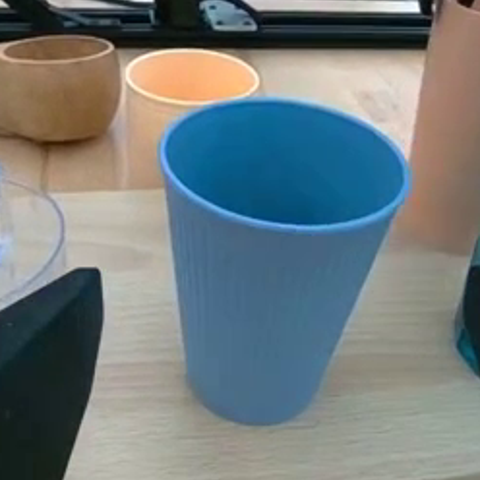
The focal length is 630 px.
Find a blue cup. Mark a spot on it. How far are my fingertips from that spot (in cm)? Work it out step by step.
Where the fingertips would meet: pixel (283, 291), depth ≈ 10.9 cm
Blue cup: pixel (285, 175), depth ≈ 24.8 cm
Forward = object depth - fingertip depth = 24.8 - 10.9 = 13.9 cm
Right of the fingertips ≈ 1.4 cm
Down from the fingertips ≈ -2.2 cm
Straight-line distance = sqrt(forward^2 + right^2 + down^2) = sqrt(13.9^2 + 1.4^2 + (-2.2)^2) = 14.1 cm
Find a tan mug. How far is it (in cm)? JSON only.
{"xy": [31, 88], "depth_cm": 45.8}
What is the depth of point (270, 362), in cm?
21.6
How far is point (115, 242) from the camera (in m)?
0.328
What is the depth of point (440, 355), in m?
0.278
